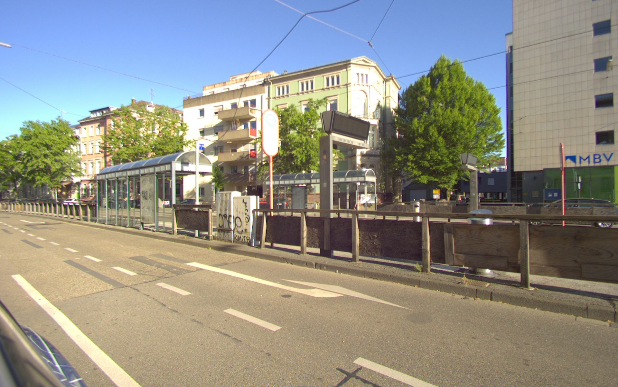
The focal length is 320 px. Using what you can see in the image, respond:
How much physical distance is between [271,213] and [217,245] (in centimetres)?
200

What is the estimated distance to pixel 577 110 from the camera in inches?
1198

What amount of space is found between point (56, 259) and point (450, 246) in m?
8.88

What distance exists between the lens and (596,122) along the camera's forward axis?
29.6m

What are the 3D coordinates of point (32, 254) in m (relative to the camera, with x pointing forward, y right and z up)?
(8.62, -7.29, -1.61)

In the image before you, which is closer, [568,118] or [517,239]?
[517,239]

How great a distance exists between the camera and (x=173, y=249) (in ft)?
30.1

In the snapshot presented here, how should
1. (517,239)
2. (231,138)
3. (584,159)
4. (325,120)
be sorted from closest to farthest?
1. (517,239)
2. (325,120)
3. (584,159)
4. (231,138)

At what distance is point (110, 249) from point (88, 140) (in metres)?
62.3

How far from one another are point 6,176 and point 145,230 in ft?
230

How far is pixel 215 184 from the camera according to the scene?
1760 inches

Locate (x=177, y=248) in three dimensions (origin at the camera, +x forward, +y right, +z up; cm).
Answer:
(924, -365, -157)

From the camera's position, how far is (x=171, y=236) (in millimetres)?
11038

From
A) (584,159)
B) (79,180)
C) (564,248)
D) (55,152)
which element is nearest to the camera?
(564,248)

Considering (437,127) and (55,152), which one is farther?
(55,152)

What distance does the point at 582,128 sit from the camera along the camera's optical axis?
30.2 meters

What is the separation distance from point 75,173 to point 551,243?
218 ft

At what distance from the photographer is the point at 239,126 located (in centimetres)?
4276

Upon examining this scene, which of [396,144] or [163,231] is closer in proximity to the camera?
[163,231]

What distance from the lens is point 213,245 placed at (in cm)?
905

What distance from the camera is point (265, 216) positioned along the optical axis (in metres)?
8.33

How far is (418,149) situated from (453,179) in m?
5.34

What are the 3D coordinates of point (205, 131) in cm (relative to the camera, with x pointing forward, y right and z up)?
(4573, -1409, 838)
